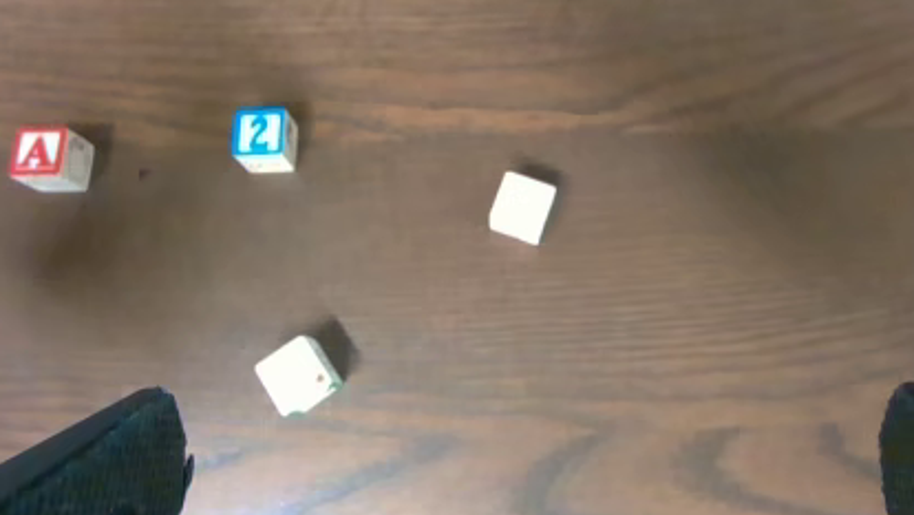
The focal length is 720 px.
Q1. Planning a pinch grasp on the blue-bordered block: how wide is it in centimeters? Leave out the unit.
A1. 3.6

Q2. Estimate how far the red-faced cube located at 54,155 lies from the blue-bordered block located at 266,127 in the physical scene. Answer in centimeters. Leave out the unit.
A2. 12.2

